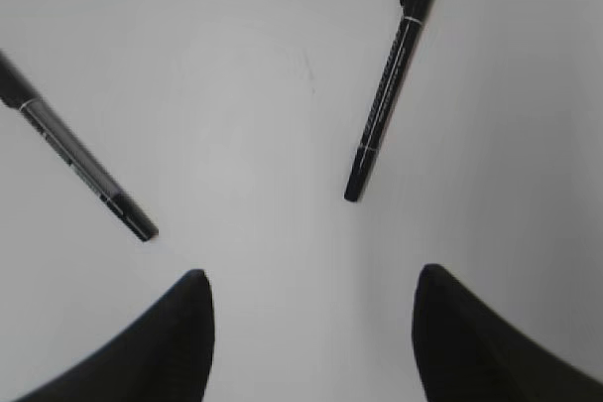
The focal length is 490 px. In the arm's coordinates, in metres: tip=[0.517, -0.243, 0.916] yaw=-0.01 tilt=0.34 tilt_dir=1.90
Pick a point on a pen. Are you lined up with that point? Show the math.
Pen: pixel (18, 93)
Going straight down, the gripper lands at: (338, 225)
Offset right in the image ≈ -0.160 m
Offset up in the image ≈ 0.066 m
Image right, in the arm's axes = (cos(yaw), sin(yaw)) = (cos(-0.01), sin(-0.01)) = (1.000, -0.010)
Image up, in the arm's axes = (-sin(yaw), cos(yaw)) = (0.010, 1.000)
Move = offset right * image right + offset up * image up = -0.160 * (1.000, -0.010) + 0.066 * (0.010, 1.000) = (-0.159, 0.068) m
Goal = tip + move = (0.517, -0.243) + (-0.159, 0.068) = (0.358, -0.175) m
Distance to move = sqrt((-0.159)^2 + 0.068^2) = 0.173 m
Lined up (within 0.02 m)? 0.173 >= 0.02, so no
